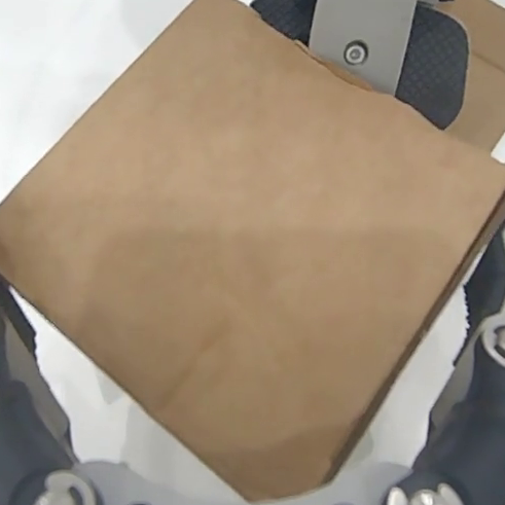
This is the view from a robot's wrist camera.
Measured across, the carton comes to 81 mm.
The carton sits 84 mm from the camera.
